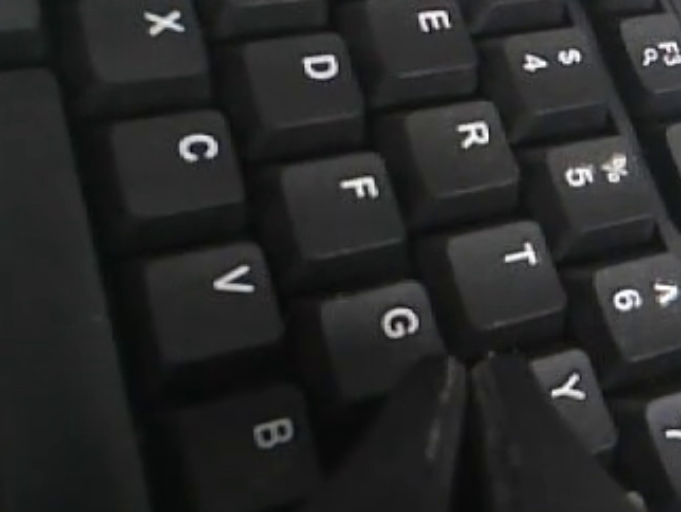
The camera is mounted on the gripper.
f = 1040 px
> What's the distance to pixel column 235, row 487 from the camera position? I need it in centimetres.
Roughly 12.0 centimetres.
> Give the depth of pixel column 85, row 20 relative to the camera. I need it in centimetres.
It's about 13.7 centimetres away.
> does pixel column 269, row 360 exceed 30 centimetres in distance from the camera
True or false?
False.
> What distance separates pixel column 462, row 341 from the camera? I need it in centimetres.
I'd estimate 13.2 centimetres.
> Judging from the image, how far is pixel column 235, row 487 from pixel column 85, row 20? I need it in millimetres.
Close to 62 millimetres.
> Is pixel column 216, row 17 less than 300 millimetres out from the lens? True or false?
True.
